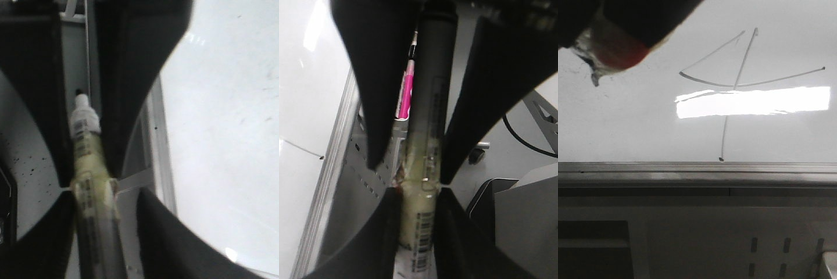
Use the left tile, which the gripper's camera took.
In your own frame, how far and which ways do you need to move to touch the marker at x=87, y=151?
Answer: About 0.9 cm left, 2.5 cm up and 0.4 cm forward.
